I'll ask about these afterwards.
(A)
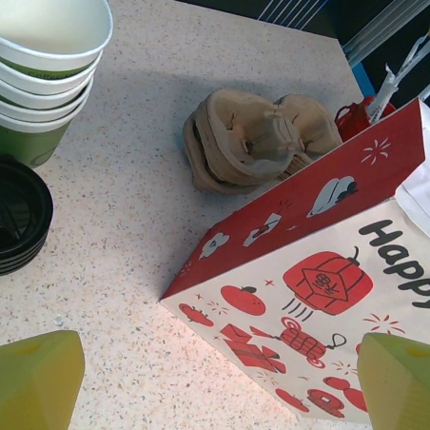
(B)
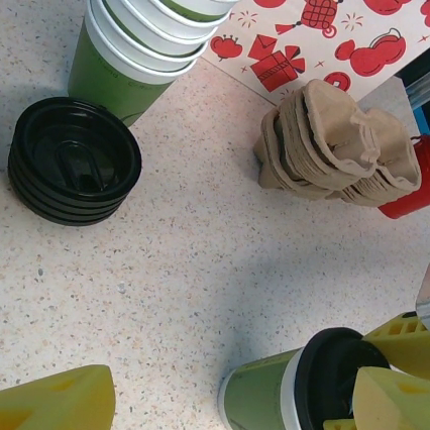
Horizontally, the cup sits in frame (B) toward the left.
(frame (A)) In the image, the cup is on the left.
